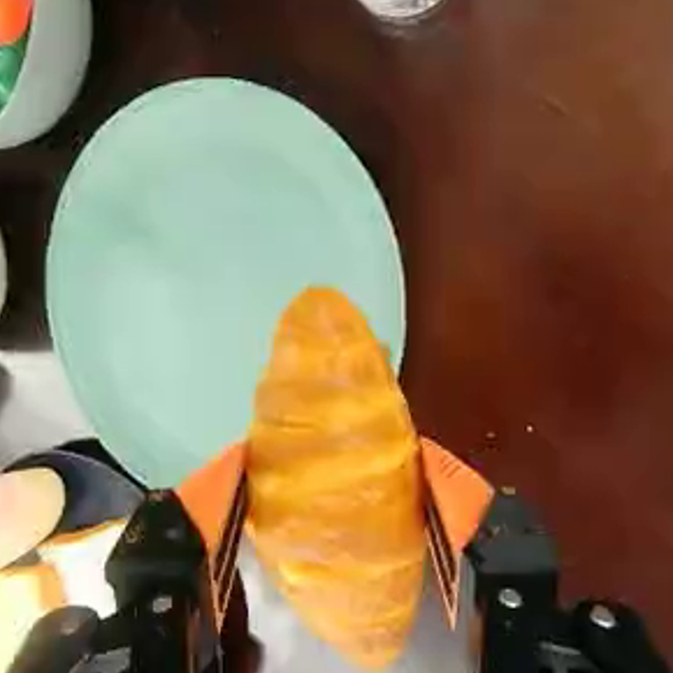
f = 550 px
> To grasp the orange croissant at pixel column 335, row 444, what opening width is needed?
About 2.1 inches.
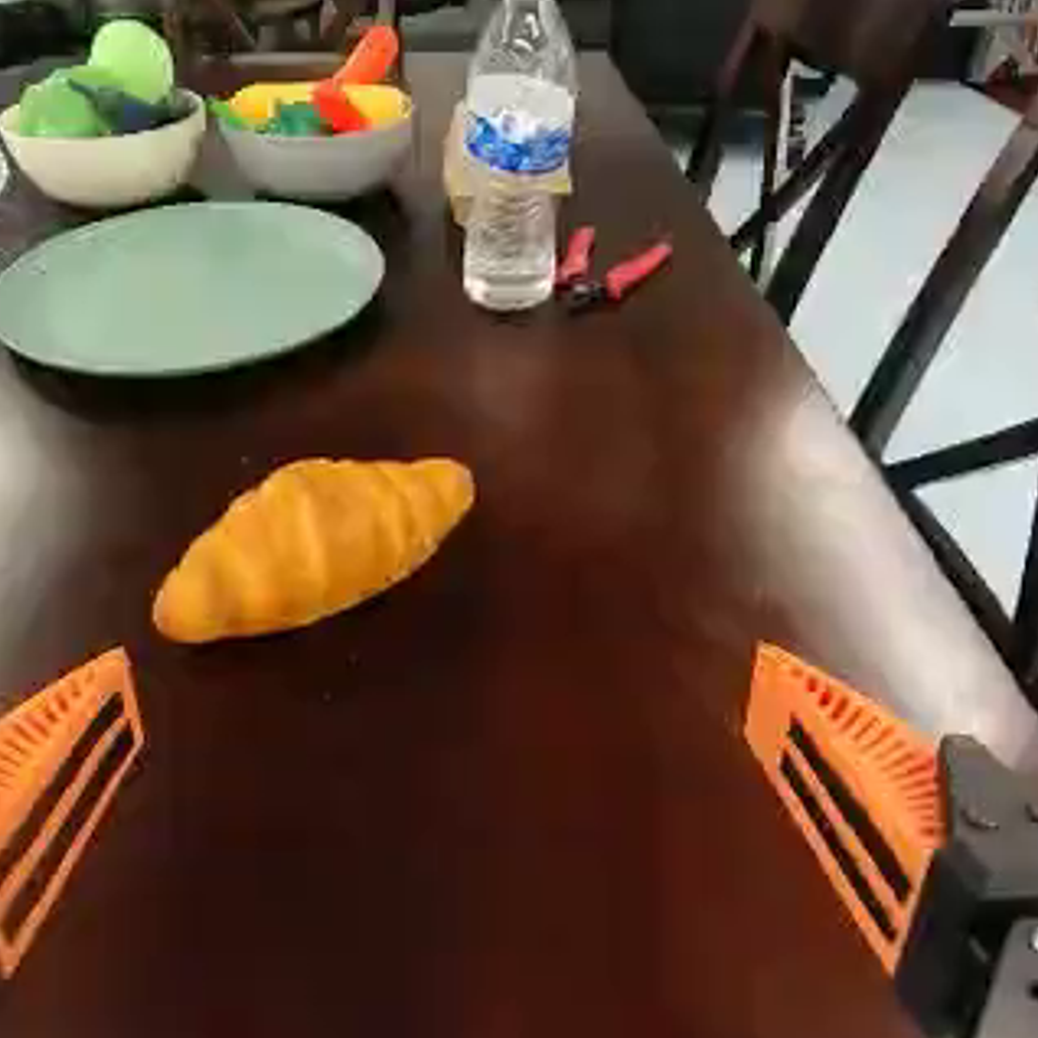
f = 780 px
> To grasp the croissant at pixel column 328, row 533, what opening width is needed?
About 2.3 inches.
